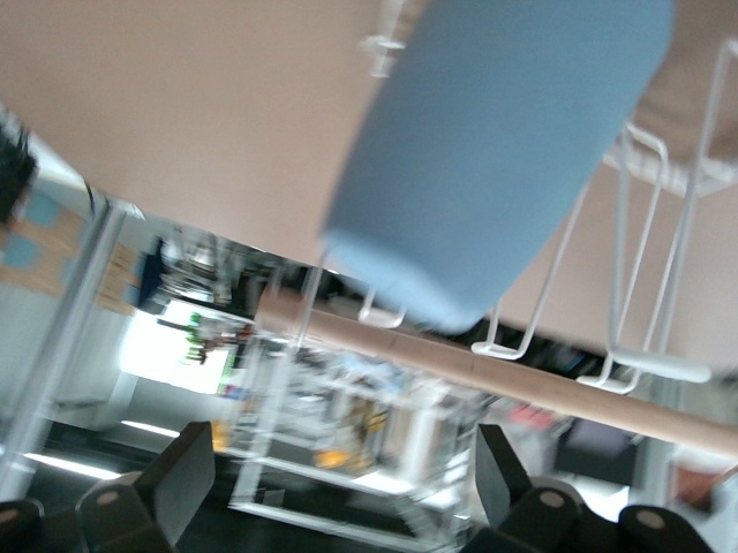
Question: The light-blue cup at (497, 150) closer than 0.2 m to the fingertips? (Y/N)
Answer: Y

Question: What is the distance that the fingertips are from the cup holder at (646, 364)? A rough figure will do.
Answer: around 4 in

